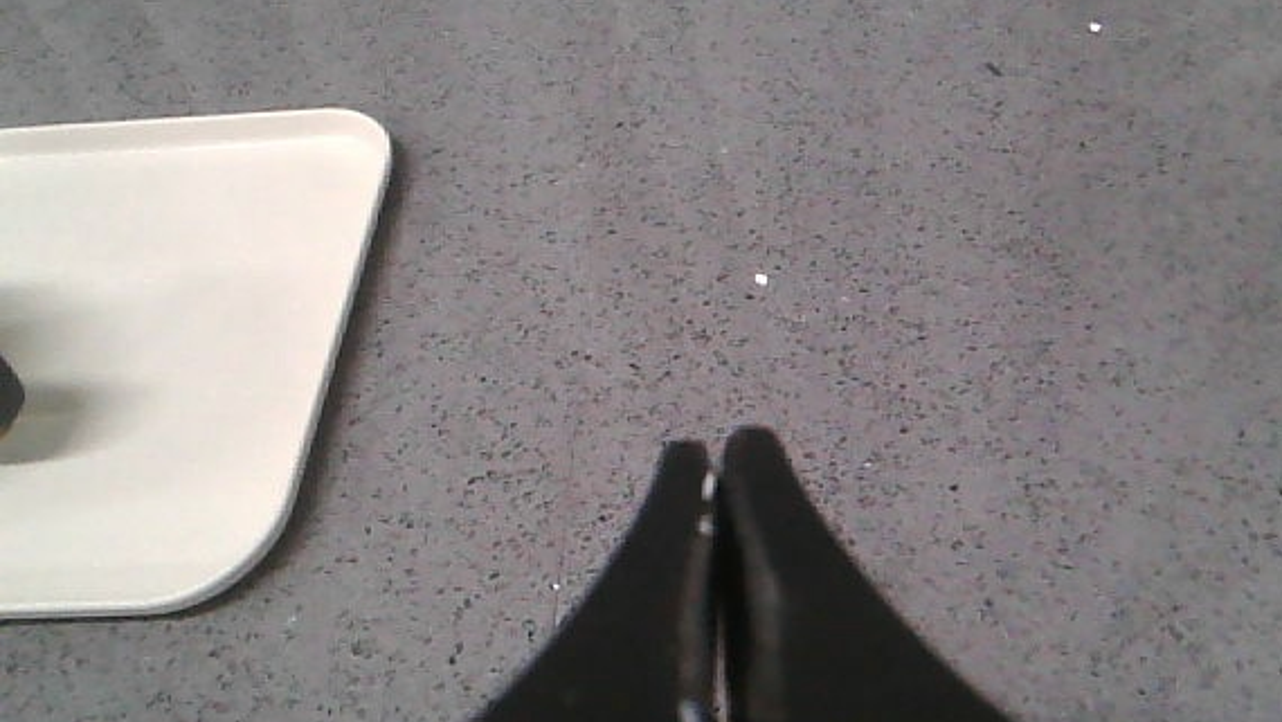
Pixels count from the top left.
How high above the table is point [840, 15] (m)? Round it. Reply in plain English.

It's 0.00 metres up.

